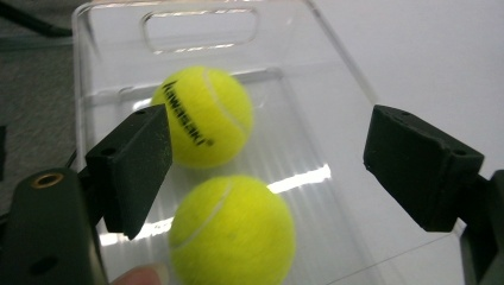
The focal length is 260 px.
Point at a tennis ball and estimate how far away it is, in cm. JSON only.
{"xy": [203, 96], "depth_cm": 15.3}
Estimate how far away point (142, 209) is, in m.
0.080
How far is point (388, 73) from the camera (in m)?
0.282
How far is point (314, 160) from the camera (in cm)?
21.0
